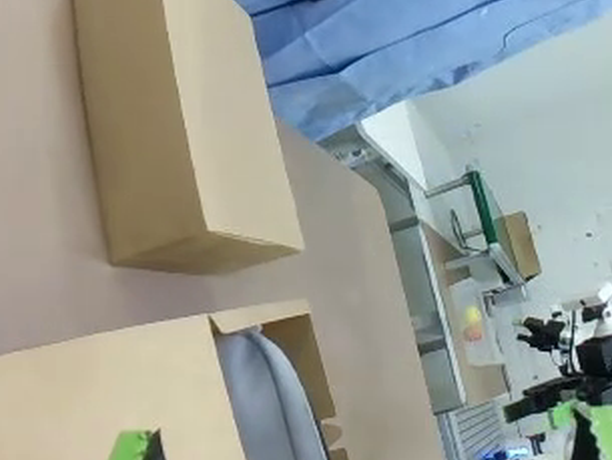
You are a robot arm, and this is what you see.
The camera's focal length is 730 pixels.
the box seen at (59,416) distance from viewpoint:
0.332 meters
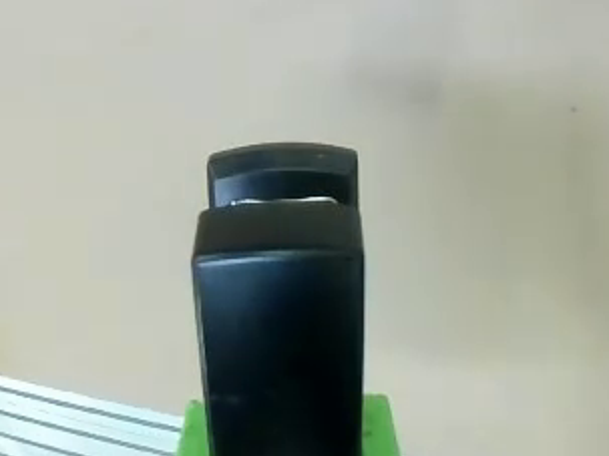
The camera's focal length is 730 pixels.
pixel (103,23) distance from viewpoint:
0.303 meters
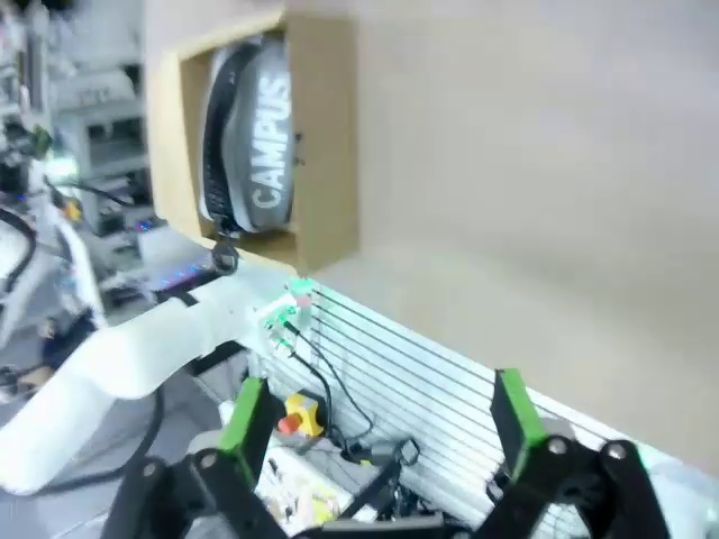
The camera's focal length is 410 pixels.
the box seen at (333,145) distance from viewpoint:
0.360 meters
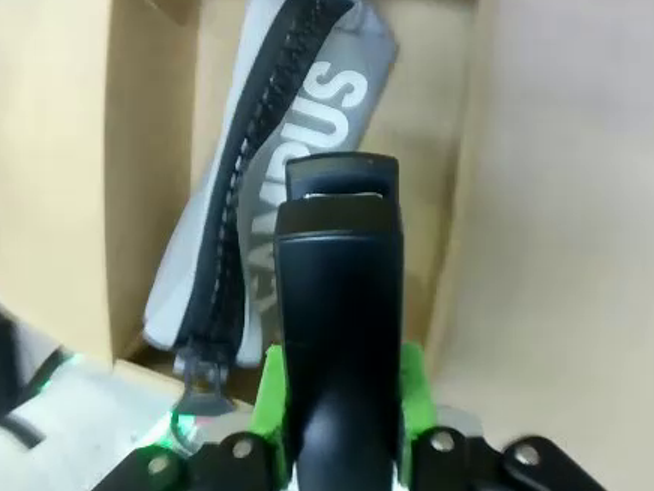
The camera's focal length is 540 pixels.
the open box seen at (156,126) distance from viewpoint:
0.307 meters
